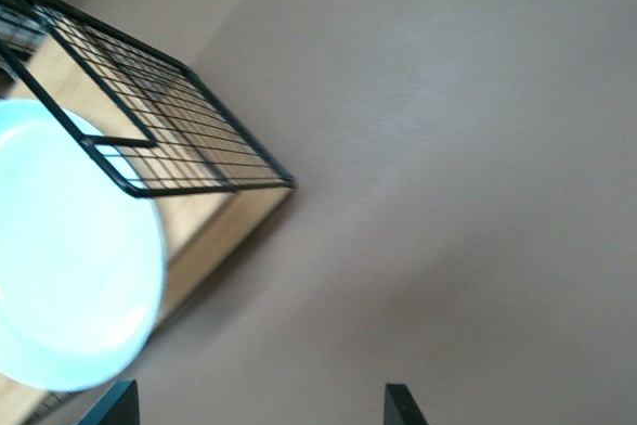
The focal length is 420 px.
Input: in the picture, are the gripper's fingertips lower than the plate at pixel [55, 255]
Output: Yes.
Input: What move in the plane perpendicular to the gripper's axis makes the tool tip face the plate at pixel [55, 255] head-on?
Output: 151 millimeters left, 35 millimeters up.
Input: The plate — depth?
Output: 285 millimeters.
